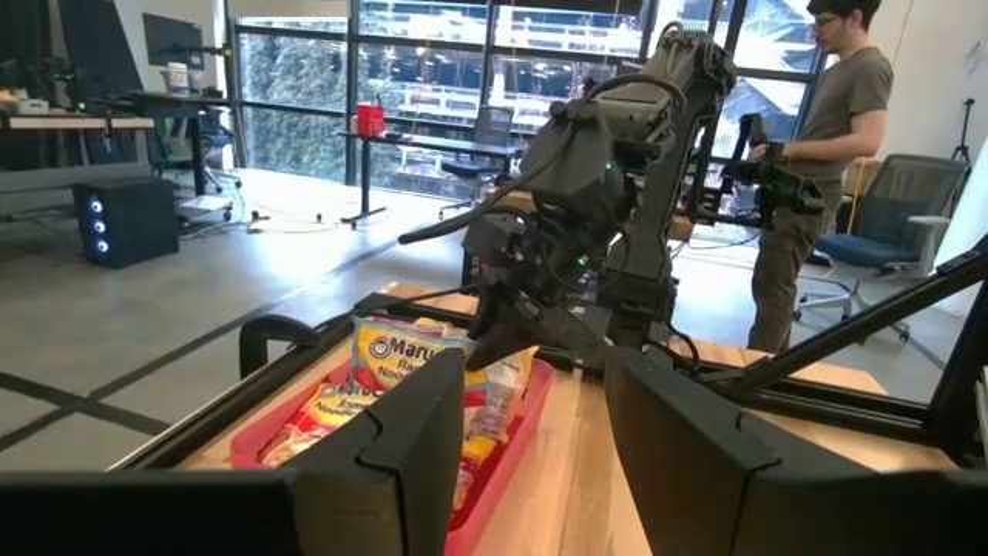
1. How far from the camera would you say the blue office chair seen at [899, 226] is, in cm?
The camera is 330.6 cm from the blue office chair seen at [899, 226].
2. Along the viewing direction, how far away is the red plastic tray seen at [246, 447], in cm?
Approximately 36.2 cm.
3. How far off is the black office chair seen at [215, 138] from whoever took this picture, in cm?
I'd estimate 460.2 cm.
